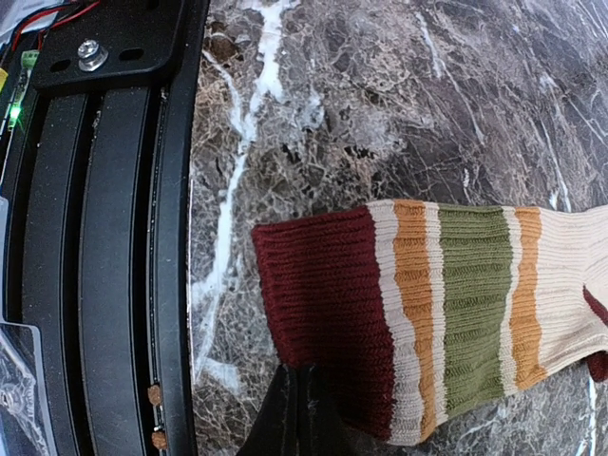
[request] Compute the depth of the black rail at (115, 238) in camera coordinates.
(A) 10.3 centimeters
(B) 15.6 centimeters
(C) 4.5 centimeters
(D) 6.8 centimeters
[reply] (A) 10.3 centimeters
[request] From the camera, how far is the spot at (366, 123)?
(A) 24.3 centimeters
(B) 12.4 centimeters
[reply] (B) 12.4 centimeters
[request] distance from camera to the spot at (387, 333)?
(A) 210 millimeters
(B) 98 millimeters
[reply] (B) 98 millimeters
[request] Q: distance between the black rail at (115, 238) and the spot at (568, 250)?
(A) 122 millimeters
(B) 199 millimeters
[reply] (B) 199 millimeters
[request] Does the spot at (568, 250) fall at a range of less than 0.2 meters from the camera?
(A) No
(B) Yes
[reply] (B) Yes
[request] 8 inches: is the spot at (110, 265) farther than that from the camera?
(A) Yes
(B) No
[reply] (B) No
